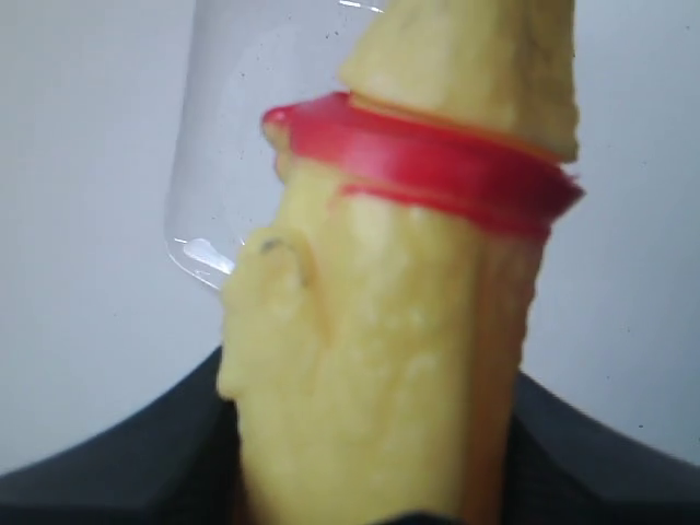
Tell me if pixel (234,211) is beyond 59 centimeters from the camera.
No.
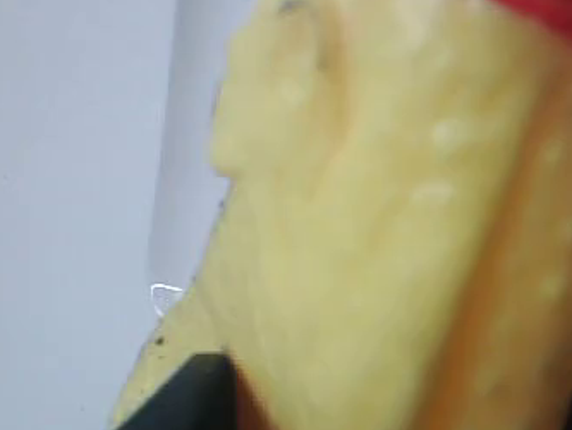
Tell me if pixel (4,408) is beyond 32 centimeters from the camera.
Yes.
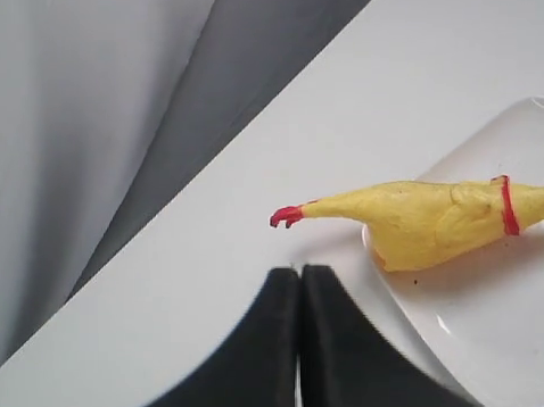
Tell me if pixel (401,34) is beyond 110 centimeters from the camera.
No.
